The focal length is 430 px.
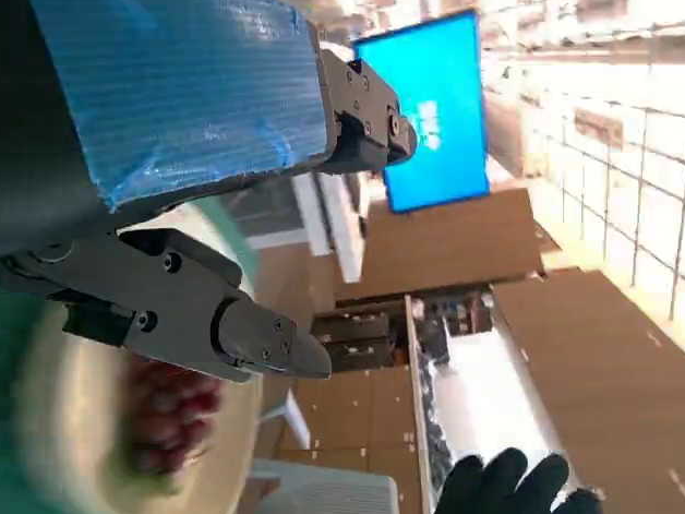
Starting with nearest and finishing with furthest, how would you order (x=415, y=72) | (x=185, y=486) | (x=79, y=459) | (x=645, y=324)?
(x=79, y=459), (x=185, y=486), (x=415, y=72), (x=645, y=324)

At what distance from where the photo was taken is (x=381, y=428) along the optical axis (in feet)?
7.551

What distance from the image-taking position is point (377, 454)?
84.92 inches

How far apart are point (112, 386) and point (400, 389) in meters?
2.404

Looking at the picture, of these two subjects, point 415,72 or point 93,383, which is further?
point 415,72

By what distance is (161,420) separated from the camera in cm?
29.8

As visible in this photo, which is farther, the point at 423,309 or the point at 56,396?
the point at 423,309

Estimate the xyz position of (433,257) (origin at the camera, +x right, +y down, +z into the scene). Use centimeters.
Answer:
(74.9, 0.1, 352.8)

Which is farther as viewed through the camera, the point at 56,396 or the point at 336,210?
the point at 336,210

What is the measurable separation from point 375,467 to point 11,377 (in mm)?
2135

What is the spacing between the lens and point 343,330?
3257 mm

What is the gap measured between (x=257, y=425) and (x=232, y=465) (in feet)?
0.145

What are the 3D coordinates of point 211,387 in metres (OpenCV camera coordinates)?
(-0.102, 0.101, 0.329)

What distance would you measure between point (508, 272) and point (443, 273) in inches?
20.34

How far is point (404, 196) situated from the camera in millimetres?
1446

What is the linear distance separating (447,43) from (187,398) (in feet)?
4.161

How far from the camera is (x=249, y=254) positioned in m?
0.597

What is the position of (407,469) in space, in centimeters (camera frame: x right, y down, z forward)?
(31.5, 103.3, 205.8)

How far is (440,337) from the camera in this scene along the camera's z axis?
10.862ft

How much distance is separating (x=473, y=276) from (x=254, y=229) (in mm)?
2276

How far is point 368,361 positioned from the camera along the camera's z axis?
10.022 ft

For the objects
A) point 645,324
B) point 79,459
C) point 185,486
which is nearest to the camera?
point 79,459

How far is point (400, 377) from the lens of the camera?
2631mm
